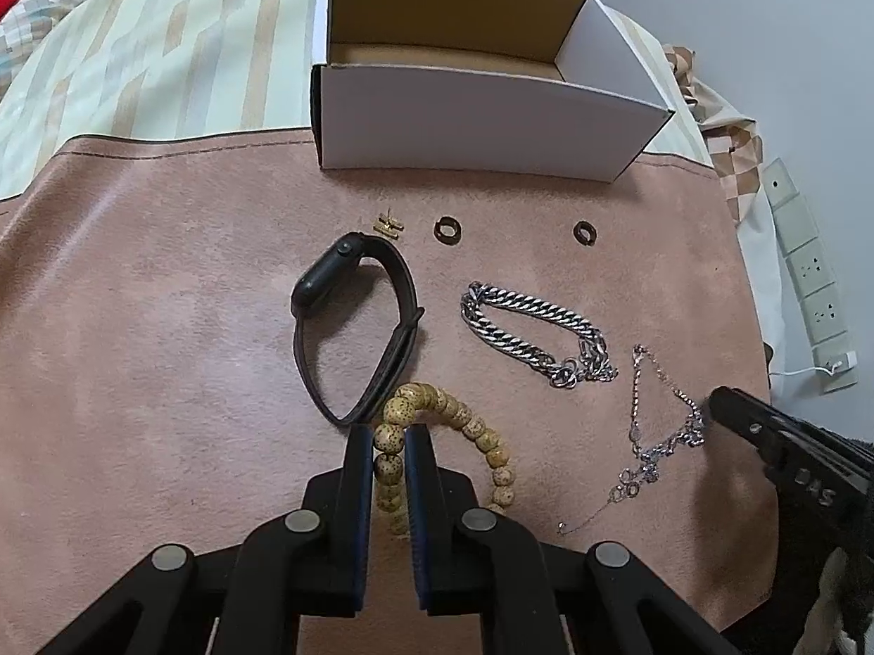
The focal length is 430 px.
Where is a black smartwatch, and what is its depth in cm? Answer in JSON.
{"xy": [348, 250], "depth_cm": 16.3}
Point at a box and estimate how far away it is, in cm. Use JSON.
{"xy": [524, 85], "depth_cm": 16.0}
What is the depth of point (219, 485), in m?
0.160
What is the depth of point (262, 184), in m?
0.206
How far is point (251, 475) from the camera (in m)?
0.163
